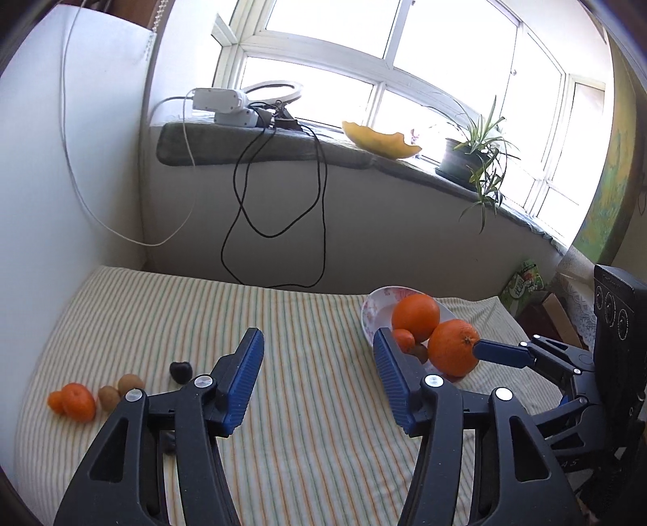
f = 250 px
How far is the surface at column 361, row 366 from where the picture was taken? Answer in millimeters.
The surface at column 361, row 366 sits about 279 mm away.

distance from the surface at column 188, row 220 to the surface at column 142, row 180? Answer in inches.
approx 5.5 in

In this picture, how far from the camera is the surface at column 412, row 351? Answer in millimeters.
265 mm or so.

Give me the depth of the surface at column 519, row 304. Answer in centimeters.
Estimated at 70.8 cm.

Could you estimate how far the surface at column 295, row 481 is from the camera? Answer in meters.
0.153 m or so.

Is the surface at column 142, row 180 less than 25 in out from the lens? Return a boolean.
true

